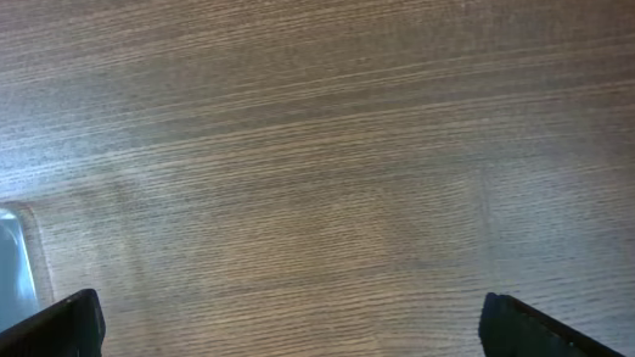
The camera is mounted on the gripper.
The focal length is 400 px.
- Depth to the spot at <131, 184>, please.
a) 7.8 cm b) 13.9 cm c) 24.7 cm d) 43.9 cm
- c
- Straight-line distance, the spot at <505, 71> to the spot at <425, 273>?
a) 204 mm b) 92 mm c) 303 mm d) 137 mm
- d
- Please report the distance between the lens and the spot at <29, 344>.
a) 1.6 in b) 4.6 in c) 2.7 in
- c
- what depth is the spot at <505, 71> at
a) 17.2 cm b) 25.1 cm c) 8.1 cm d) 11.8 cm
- b
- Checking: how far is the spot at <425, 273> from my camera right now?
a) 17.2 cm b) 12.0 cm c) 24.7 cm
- c
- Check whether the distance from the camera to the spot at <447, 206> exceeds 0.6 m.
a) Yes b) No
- b
